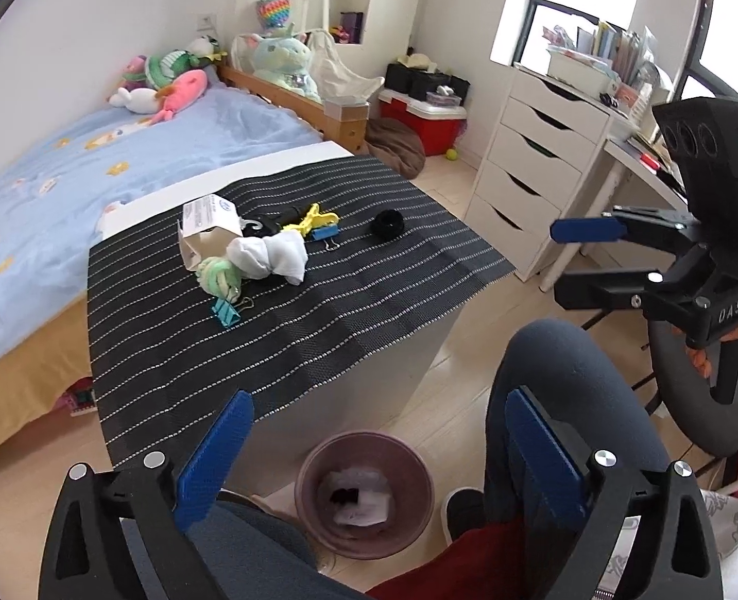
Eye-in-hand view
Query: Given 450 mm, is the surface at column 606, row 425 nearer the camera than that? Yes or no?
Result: yes
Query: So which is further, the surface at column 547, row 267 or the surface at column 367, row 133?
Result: the surface at column 367, row 133
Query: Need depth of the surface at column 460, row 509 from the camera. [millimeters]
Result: approximately 497 mm
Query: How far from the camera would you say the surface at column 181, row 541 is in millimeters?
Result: approximately 40 mm
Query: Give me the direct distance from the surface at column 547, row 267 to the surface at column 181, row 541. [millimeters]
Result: approximately 1251 mm
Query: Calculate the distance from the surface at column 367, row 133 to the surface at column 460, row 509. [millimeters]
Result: approximately 1592 mm
